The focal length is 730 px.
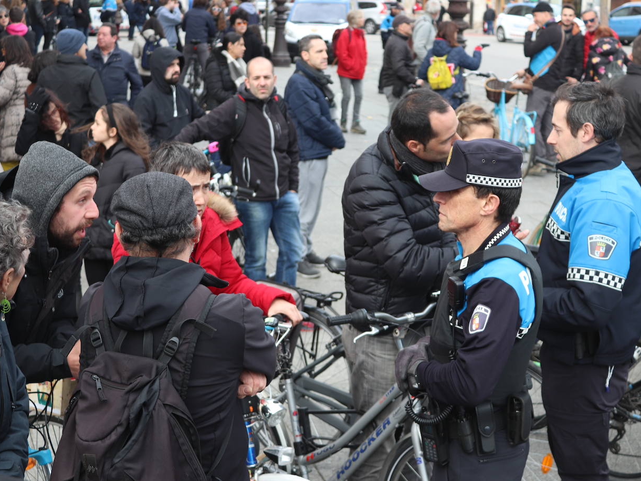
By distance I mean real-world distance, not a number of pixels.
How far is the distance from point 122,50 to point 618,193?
8148 mm

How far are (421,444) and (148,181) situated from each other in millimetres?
1541

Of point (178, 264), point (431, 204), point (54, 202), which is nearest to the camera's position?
point (178, 264)

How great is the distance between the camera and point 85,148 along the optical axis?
5589mm

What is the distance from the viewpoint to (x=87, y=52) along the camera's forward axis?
1002cm

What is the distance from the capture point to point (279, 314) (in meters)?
3.18

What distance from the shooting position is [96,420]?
2134mm

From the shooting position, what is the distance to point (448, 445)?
8.89 feet

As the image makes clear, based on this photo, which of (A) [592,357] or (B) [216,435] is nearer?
(B) [216,435]

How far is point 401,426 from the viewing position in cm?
345

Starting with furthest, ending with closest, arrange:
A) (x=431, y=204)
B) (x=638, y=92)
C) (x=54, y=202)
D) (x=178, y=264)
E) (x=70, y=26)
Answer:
(x=70, y=26), (x=638, y=92), (x=431, y=204), (x=54, y=202), (x=178, y=264)

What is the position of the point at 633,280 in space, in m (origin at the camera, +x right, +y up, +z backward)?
(1.41, -0.18, -3.30)

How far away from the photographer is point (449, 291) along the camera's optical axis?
2.59m

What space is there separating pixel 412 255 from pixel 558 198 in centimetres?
73

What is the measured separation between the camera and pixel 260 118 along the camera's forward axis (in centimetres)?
598

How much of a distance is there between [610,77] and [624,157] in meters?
3.55

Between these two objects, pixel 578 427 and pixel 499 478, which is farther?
pixel 578 427

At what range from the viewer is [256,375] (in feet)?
7.73

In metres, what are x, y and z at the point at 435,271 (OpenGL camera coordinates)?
(0.54, -0.14, -3.45)

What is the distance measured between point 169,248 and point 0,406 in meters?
0.83

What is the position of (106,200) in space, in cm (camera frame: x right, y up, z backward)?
(-142, 27, -487)

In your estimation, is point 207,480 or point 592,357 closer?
point 207,480

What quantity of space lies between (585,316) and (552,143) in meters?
0.92
